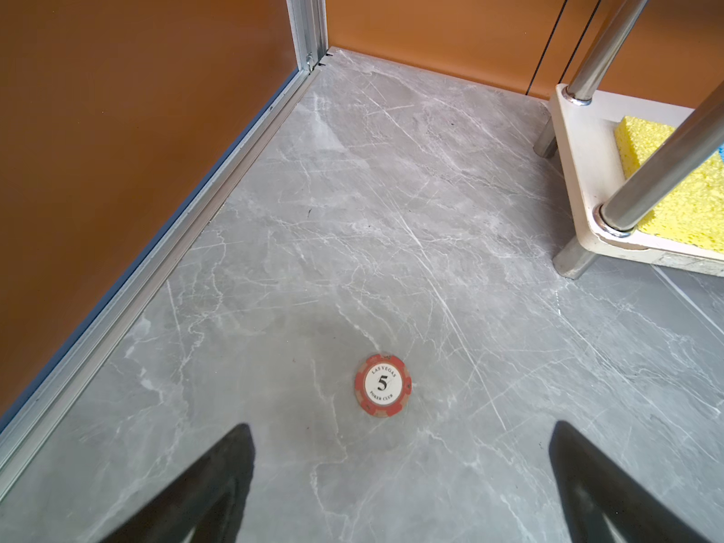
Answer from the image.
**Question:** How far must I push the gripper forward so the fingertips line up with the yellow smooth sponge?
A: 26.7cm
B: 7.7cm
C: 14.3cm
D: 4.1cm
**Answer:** C

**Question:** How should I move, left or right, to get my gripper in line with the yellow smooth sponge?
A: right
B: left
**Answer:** A

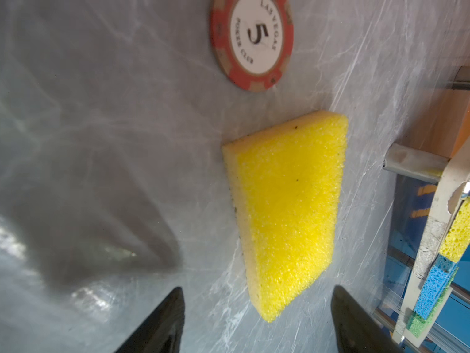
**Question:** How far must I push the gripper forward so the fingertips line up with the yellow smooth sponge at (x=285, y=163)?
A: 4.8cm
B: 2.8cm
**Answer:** B

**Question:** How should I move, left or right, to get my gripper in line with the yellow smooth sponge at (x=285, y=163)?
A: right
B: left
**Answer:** A

